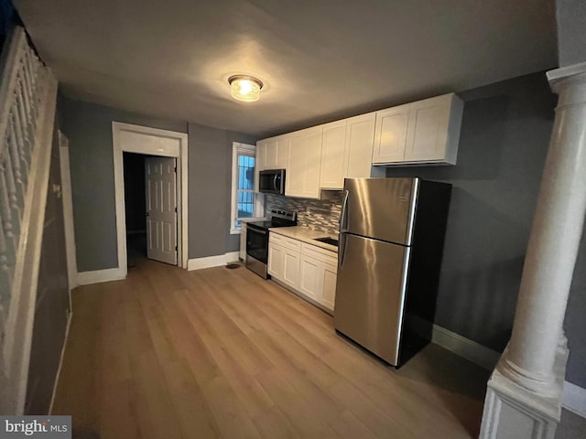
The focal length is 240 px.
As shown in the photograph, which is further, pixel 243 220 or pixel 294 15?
pixel 243 220

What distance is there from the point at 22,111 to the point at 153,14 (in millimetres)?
1031

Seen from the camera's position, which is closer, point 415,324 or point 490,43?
point 490,43

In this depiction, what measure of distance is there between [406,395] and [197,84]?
3.32 metres

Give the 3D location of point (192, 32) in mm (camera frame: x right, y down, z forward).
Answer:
(-664, -1240, 1582)

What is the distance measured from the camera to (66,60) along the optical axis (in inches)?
81.1

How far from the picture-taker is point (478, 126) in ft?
7.13

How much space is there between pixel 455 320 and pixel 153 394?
271 centimetres

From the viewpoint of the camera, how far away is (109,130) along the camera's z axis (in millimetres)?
3346

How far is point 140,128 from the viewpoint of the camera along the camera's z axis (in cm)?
356

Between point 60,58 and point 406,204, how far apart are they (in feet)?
10.3

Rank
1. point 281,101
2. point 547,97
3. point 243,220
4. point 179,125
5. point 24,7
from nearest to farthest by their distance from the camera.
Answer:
point 24,7, point 547,97, point 281,101, point 179,125, point 243,220

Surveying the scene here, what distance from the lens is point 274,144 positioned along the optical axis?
13.3ft

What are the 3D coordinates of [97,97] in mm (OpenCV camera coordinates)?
(-2421, -1514, 2959)

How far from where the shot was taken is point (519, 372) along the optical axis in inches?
53.3

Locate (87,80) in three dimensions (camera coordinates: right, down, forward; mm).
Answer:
(-2106, -1430, 2447)

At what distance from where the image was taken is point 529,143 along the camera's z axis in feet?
6.33

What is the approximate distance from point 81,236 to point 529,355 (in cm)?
471

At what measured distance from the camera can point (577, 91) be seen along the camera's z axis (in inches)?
46.8

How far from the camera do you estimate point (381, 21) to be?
4.56 ft

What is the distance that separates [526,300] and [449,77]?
1749mm

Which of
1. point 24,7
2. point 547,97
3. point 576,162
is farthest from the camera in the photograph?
point 547,97
